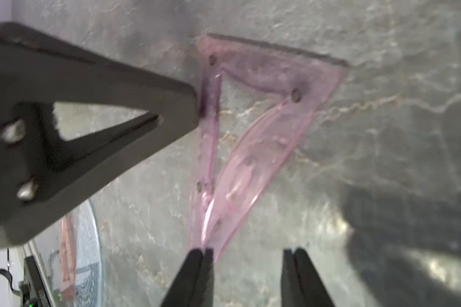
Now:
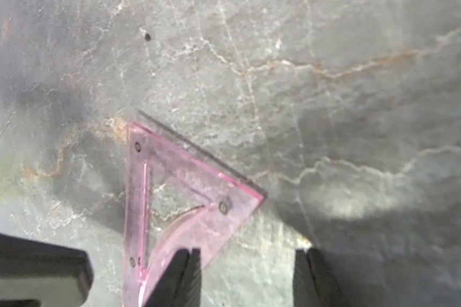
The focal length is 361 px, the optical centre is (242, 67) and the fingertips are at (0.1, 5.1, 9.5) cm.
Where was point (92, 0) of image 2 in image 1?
out of view
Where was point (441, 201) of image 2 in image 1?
out of view
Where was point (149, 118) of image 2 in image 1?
[243, 36]
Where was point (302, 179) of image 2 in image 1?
[449, 108]
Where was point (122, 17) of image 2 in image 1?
out of view
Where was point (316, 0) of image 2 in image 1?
out of view
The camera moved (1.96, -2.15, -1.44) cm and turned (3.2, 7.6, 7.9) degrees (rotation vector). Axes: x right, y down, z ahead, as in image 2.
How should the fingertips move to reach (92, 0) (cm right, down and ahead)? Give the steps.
Match in image 1: out of view, so can't triangulate
Depth by eye ≈ 17.0 cm
Right of the camera ≈ -7.1 cm
Down from the camera ≈ -2.9 cm
Offset = (right, down, depth) − fingertips = (-7.1, -2.9, 17.0) − (0.1, 5.1, 9.5) = (-7.2, -8.0, 7.5) cm
If I closed now, would that point be between the fingertips? no
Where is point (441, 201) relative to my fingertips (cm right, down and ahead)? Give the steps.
Match in image 1: out of view, so can't triangulate
Depth by eye ≈ 7.7 cm
Right of the camera ≈ 4.3 cm
Down from the camera ≈ 2.7 cm
Offset = (right, down, depth) − fingertips = (4.3, 2.7, 7.7) − (0.1, 5.1, 9.5) = (4.2, -2.4, -1.8) cm
If I closed now, would that point be between the fingertips? no
